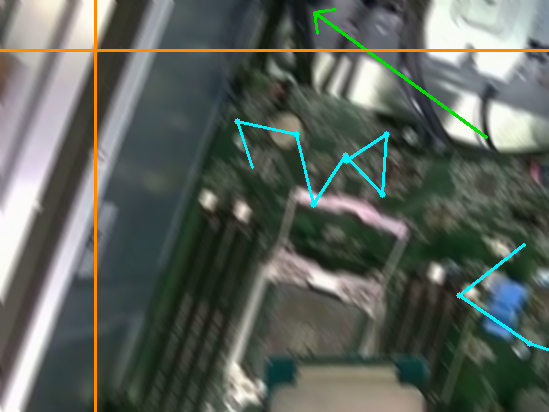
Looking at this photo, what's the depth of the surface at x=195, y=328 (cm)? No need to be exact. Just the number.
33
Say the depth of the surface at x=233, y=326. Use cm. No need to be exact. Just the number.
33
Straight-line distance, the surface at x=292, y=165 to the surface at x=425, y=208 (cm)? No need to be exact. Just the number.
8
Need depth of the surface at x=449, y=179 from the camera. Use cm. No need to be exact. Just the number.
33
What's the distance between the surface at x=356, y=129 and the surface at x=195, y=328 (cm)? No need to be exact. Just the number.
15
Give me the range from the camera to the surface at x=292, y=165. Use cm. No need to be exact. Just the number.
33
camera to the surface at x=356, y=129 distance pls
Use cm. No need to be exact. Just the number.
33
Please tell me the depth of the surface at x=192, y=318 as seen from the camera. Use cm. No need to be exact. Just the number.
33
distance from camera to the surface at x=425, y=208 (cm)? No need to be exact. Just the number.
33
